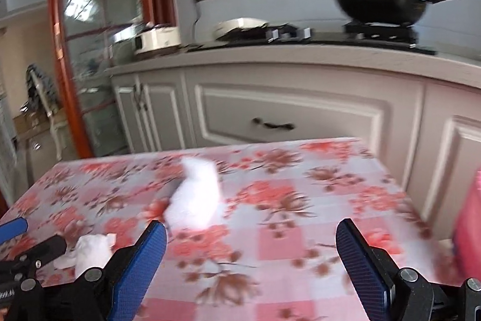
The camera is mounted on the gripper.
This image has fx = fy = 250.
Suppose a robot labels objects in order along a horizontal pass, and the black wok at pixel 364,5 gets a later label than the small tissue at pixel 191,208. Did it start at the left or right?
left
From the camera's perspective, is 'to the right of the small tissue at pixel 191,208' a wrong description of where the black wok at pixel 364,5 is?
no
